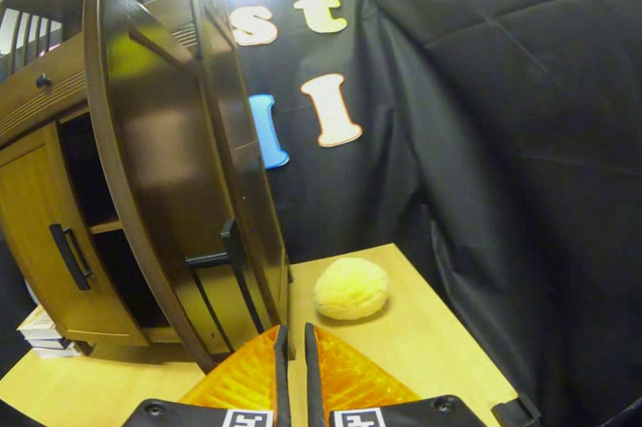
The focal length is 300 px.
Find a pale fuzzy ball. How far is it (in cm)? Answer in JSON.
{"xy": [350, 287], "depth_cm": 58.9}
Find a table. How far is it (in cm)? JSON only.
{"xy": [437, 344], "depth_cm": 44.4}
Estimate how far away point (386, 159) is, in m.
1.157
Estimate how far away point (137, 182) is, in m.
0.130
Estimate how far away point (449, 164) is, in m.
0.861
